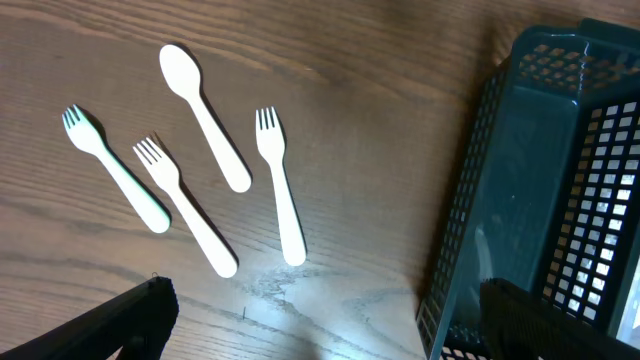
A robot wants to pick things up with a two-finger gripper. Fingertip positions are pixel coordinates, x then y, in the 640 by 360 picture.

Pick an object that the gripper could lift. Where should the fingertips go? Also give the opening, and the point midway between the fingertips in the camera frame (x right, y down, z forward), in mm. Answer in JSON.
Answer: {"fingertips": [[69, 148], [105, 120]], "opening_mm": 47, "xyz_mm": [-240, -47, 328]}

